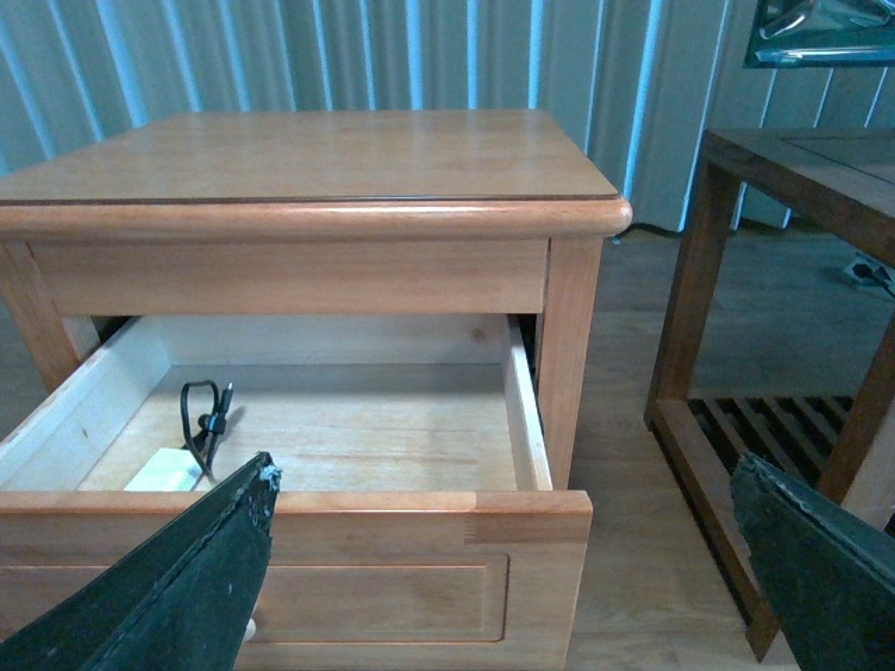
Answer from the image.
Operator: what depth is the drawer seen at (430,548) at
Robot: around 27.8 cm
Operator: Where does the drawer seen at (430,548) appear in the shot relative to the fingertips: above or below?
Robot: below
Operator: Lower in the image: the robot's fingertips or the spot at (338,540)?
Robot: the spot at (338,540)
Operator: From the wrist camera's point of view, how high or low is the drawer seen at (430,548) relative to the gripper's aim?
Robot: down by 15.9 cm
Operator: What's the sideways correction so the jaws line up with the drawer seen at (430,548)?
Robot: left by 1.7 cm
